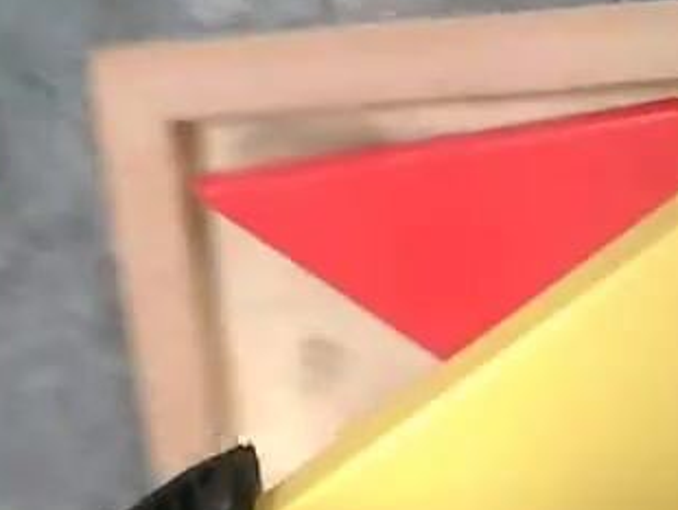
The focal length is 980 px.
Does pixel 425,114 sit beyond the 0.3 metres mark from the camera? no
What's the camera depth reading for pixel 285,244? About 0.144 metres.
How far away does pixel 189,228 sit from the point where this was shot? It's 0.144 metres away.
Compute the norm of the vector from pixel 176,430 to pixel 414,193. Approximately 0.052 metres.
